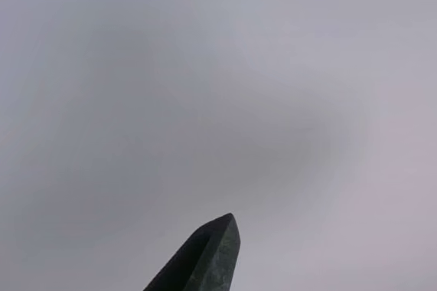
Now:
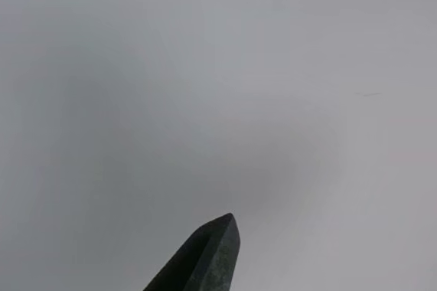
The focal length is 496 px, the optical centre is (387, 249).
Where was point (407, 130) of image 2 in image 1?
[347, 166]
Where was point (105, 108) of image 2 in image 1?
[34, 163]
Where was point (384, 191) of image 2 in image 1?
[326, 233]
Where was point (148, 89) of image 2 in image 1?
[75, 141]
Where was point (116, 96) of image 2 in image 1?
[43, 149]
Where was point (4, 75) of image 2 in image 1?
out of view
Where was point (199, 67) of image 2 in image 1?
[124, 112]
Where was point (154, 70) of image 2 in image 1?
[78, 120]
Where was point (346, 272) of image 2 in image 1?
out of view
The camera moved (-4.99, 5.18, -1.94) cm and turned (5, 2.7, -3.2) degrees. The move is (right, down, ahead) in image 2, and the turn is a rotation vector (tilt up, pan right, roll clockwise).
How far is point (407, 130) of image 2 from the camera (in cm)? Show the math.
Match in image 1: (347, 166)
Lens distortion: small
Corrected for the turn = (347, 166) rotated by (-5, -2.7, 3.2) degrees = (327, 207)
Shift in x = 327 − 407 = -80 px
Pixels from centre = 327 − 387 = -60 px
Depth = (focal length × move right − pixels from centre × move ahead) / shift = (496 × (-4.99) − (-60) × (-1.94)) / (-80) = (-2475.04 − 116.4) / (-80) = -2591.44 / (-80) = 32.4 cm
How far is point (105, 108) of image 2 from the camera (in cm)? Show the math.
Match in image 1: (34, 163)
Lens distortion: too large to triangulate
Estimated depth ≈ 31.8 cm
